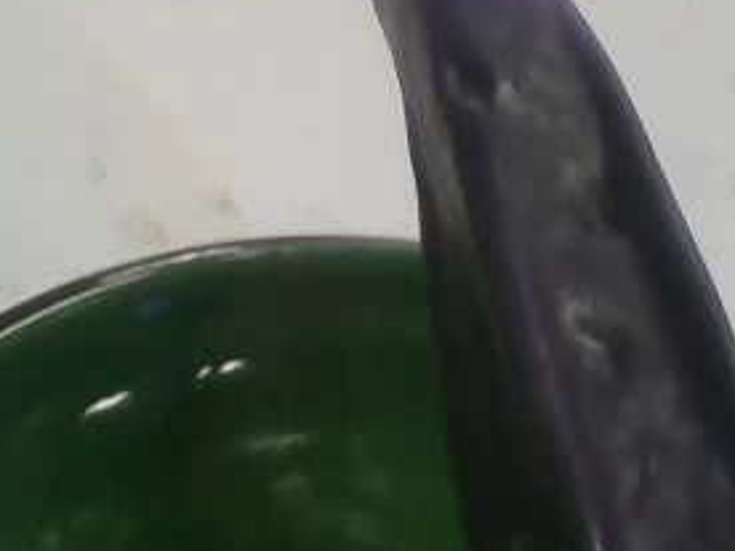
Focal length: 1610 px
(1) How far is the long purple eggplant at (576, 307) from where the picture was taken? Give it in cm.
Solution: About 18.9 cm
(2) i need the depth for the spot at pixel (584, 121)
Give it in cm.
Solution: About 20.2 cm
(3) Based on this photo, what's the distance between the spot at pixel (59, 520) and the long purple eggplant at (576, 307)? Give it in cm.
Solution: About 15.1 cm
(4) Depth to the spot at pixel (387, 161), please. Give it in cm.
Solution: About 42.0 cm
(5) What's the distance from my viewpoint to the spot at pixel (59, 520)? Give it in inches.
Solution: About 12.1 in
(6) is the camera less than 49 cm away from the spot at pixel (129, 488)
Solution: Yes
